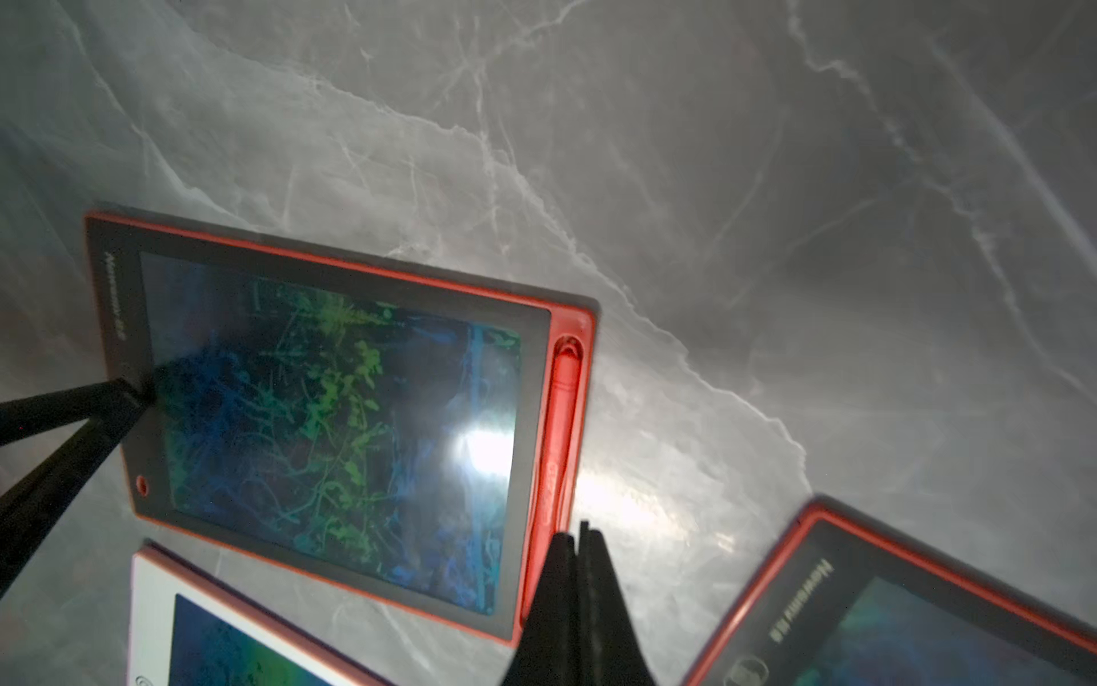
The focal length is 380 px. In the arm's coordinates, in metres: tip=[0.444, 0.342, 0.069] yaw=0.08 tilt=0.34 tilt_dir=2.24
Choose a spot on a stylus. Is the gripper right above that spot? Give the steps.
Stylus: pixel (565, 365)
Where the gripper would land: (582, 461)
Offset right in the image ≈ -0.006 m
Offset up in the image ≈ 0.035 m
Image right, in the arm's axes = (cos(yaw), sin(yaw)) = (cos(0.08), sin(0.08)) = (0.997, 0.080)
Image up, in the arm's axes = (-sin(yaw), cos(yaw)) = (-0.080, 0.997)
Move = offset right × image right + offset up × image up = -0.006 × (0.997, 0.080) + 0.035 × (-0.080, 0.997) = (-0.009, 0.034) m
Target = tip + move = (0.444, 0.342) + (-0.009, 0.034) = (0.435, 0.376) m
Distance to move = √((-0.009)² + 0.034²) = 0.035 m
Lined up (within 0.02 m)? 0.035 ≥ 0.02, so no
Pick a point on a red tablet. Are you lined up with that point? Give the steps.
Red tablet: pixel (360, 437)
Where the gripper would land: (582, 461)
Offset right in the image ≈ -0.092 m
Offset up in the image ≈ 0.000 m
Image right, in the arm's axes = (cos(yaw), sin(yaw)) = (cos(0.08), sin(0.08)) = (0.997, 0.080)
Image up, in the arm's axes = (-sin(yaw), cos(yaw)) = (-0.080, 0.997)
Move = offset right × image right + offset up × image up = -0.092 × (0.997, 0.080) + 0.000 × (-0.080, 0.997) = (-0.092, -0.007) m
Target = tip + move = (0.444, 0.342) + (-0.092, -0.007) = (0.352, 0.335) m
Distance to move = √((-0.092)² + (-0.007)²) = 0.092 m
Lined up (within 0.02 m)? 0.092 ≥ 0.02, so no
